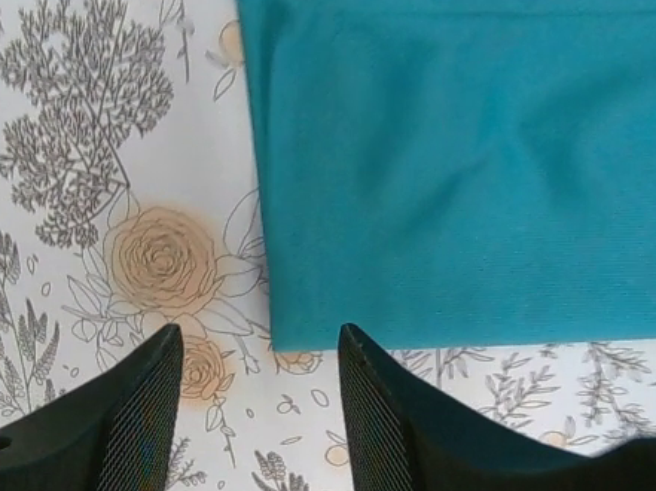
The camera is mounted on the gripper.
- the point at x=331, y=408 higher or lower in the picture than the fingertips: Lower.
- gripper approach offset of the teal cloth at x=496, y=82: 0.068 m.
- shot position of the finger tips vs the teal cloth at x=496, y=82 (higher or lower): Lower.
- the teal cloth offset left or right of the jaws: Right 0.069 m.
